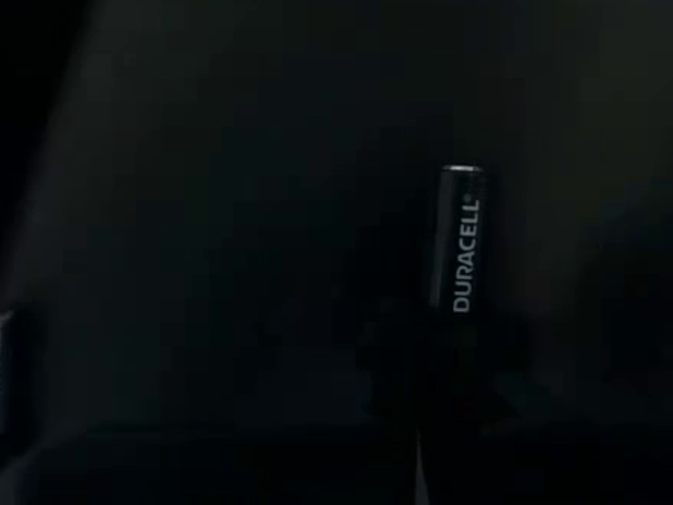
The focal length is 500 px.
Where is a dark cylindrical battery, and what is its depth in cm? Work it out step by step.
Pixel: (463, 191)
Opposite edges: (450, 317), (463, 166)
Apparent size = sqrt((463 - 450)^2 + (317 - 166)^2) = 152 px
True size ≈ 3.5 cm
Distance = focal length * true size / apparent size = 500 * 3.5 / 152 = 11.5 cm
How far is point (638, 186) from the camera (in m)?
0.110
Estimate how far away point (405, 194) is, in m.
0.117
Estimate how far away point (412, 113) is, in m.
0.115
